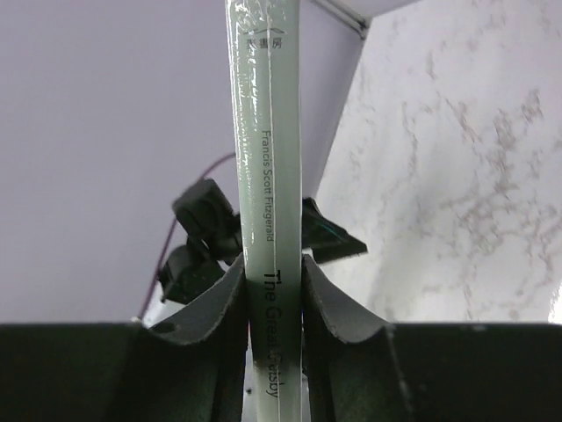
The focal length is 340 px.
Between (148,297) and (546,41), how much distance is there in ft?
2.879

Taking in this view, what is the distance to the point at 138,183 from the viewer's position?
737 mm

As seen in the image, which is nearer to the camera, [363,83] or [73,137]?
[73,137]

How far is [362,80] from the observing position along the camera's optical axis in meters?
0.826

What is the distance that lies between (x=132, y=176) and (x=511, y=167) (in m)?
0.693

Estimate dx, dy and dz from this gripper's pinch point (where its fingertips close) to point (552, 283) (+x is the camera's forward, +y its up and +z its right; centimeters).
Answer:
(27.6, -6.9, 34.4)

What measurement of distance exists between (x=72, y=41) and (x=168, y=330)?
747 mm

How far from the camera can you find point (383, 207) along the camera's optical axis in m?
0.683

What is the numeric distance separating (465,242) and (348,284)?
10.27 inches

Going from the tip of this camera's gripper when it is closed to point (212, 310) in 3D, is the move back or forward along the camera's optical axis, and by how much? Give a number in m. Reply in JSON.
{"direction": "back", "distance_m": 0.063}

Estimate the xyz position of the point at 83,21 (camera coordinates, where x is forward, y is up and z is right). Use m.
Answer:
(0.632, 0.354, -0.364)

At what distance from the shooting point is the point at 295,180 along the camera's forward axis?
0.335 ft

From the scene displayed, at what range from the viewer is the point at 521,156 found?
0.487m

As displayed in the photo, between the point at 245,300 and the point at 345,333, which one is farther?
the point at 245,300

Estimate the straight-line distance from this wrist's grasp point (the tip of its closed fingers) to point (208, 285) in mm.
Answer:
336

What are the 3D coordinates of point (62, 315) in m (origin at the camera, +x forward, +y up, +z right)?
(0.717, -0.219, -0.458)

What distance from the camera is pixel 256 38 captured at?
0.290 feet

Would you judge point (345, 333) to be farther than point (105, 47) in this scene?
No

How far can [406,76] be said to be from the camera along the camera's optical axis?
27.86 inches

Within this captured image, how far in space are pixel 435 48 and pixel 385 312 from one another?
514 mm

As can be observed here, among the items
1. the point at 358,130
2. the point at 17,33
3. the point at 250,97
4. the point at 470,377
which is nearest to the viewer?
the point at 470,377

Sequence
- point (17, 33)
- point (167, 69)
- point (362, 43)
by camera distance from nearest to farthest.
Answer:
point (17, 33), point (167, 69), point (362, 43)

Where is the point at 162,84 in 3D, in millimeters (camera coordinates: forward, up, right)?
(720, 267, -246)

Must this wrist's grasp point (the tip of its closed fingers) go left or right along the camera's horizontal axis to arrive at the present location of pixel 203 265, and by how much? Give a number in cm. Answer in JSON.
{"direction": "left", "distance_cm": 10.0}

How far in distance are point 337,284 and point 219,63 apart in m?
0.556

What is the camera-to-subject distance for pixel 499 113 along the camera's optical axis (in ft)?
1.730

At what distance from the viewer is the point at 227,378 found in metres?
0.080
